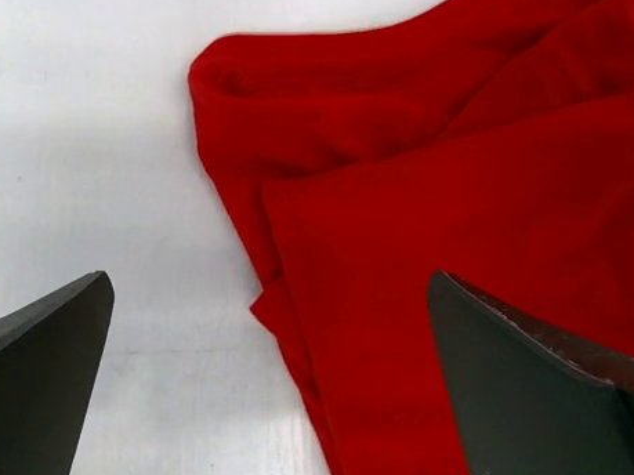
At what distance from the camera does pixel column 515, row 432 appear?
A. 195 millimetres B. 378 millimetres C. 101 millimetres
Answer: C
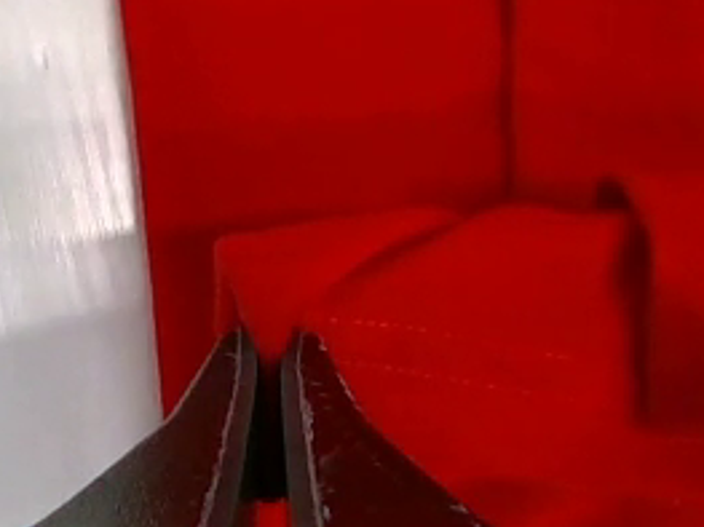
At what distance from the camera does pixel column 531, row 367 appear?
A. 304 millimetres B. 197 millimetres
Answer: B
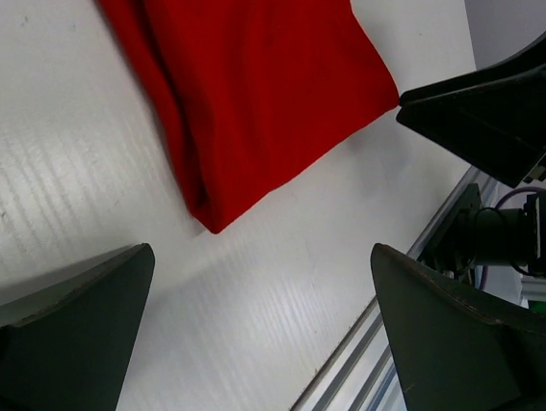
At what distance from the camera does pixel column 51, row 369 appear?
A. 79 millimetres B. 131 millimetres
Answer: A
